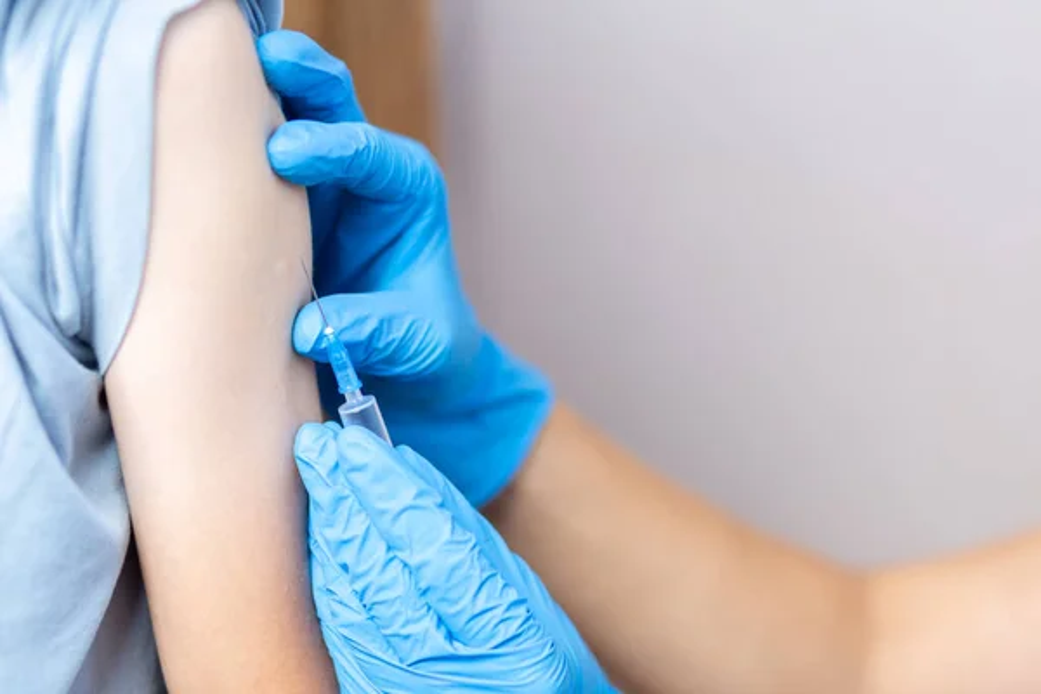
the blue latex glove at column 394, row 281 depth value - 510 mm
range the syringe at column 347, row 379 to the blue latex glove at column 394, row 281 - 67 mm
